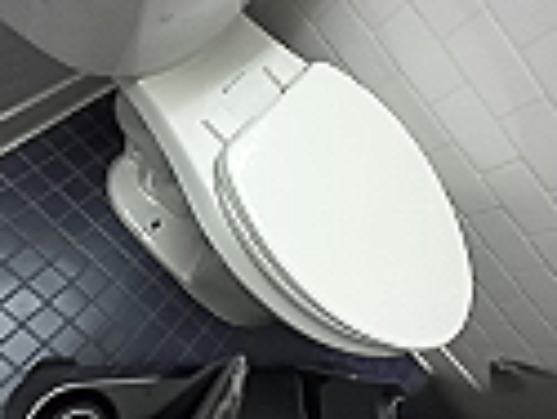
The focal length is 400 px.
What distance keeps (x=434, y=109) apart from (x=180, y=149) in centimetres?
41.8

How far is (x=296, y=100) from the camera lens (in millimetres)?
536

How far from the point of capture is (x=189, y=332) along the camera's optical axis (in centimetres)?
83.8

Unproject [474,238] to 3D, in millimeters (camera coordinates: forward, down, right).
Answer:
(752, 56, 379)

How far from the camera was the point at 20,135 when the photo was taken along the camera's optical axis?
793 mm

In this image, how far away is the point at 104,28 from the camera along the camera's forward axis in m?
0.374

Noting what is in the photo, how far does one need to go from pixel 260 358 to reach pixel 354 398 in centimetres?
26.4

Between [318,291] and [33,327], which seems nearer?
[318,291]

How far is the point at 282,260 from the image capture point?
442mm

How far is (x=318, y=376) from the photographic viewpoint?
2.288 feet

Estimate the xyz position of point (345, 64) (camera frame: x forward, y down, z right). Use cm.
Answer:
(68.7, -24.9, 11.5)

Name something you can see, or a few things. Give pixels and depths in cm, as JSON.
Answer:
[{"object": "dark blue tiled floor", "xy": [6, 291], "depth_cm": 72.3}, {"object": "toilet", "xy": [167, 225], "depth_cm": 84.4}]

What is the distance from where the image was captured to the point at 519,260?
0.726 m

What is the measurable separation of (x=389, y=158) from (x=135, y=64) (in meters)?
0.367

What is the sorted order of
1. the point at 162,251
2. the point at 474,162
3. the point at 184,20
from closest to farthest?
the point at 184,20
the point at 474,162
the point at 162,251

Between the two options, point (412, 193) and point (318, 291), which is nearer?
point (318, 291)

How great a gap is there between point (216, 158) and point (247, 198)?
6.8 centimetres

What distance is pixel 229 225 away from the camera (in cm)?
45.7
